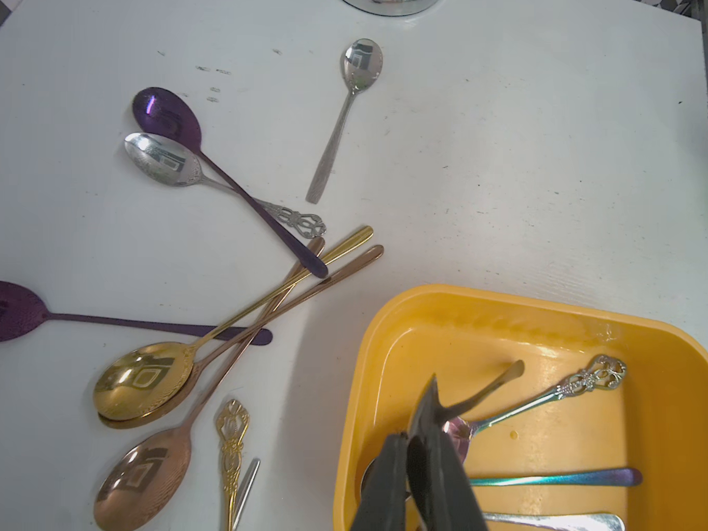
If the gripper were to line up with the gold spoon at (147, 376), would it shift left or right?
left
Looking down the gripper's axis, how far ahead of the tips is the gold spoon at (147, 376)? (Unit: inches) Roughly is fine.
4 in
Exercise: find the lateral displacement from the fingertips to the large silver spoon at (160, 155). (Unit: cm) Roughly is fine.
19 cm left
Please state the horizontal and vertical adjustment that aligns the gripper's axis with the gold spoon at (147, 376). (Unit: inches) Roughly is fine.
6 in left; 4 in down
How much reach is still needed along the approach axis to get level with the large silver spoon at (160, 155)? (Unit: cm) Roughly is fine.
22 cm
